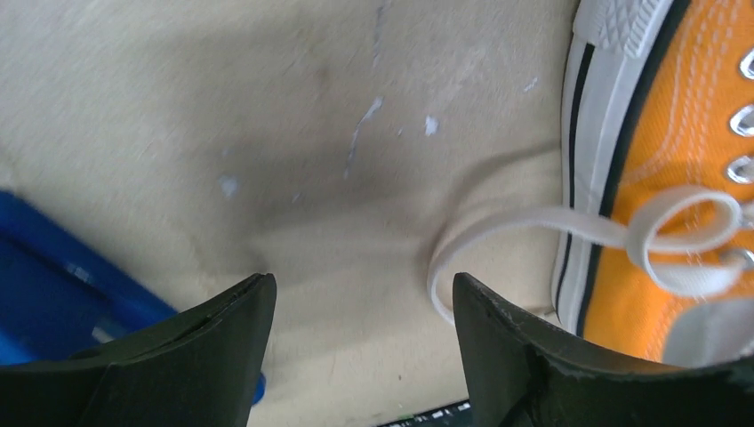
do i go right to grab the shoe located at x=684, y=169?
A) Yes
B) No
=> A
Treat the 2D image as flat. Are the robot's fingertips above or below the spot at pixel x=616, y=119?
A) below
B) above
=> A
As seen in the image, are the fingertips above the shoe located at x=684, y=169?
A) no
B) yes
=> A
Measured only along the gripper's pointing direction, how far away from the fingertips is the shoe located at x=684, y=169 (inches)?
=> 0.3 inches.
